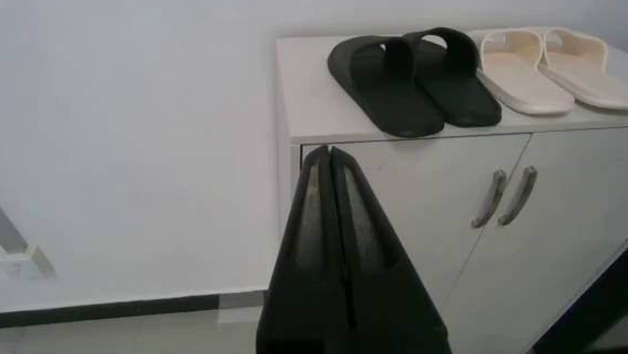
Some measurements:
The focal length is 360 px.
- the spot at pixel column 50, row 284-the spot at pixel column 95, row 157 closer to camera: The spot at pixel column 95, row 157.
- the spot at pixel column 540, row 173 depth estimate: 353 millimetres.
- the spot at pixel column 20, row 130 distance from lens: 475 millimetres.
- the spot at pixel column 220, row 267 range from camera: 725 millimetres.
